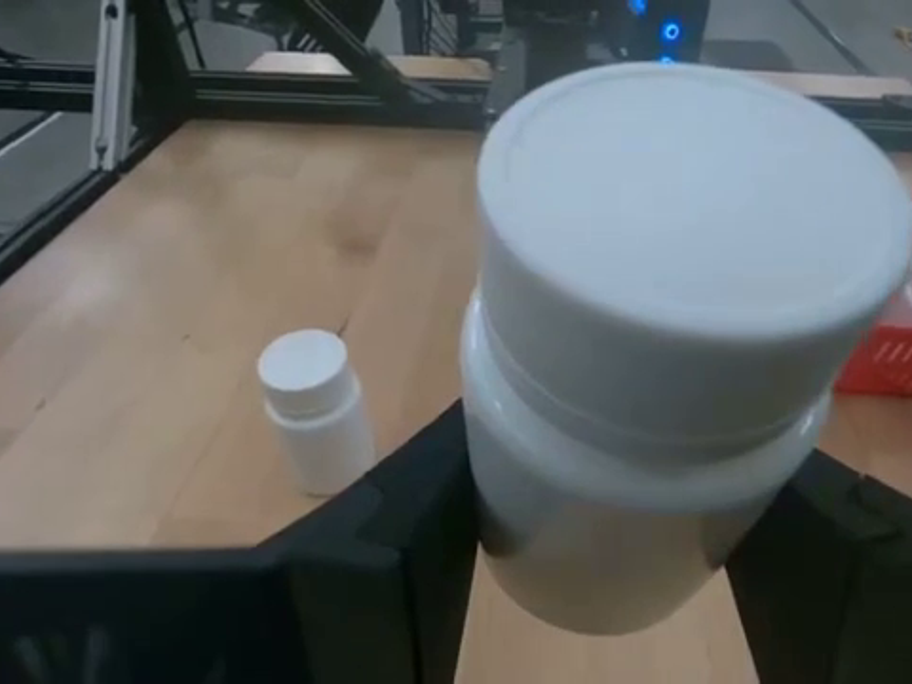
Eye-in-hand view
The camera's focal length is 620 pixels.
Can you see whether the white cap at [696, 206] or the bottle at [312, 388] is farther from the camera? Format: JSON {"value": "bottle"}
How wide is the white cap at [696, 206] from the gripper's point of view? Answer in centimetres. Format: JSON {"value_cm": 3.6}
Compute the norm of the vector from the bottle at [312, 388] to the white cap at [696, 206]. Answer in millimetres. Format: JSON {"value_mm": 216}
